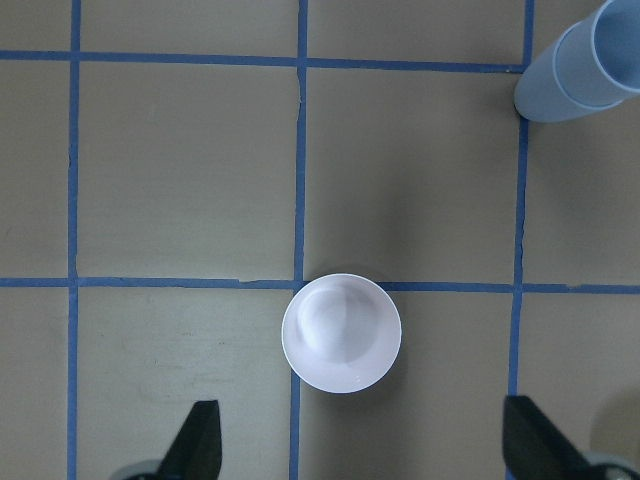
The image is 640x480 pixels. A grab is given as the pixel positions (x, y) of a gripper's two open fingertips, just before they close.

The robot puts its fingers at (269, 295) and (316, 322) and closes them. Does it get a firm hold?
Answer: Yes

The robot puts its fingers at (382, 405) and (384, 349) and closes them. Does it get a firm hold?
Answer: No

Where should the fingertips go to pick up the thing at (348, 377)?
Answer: [[336, 354], [340, 396]]

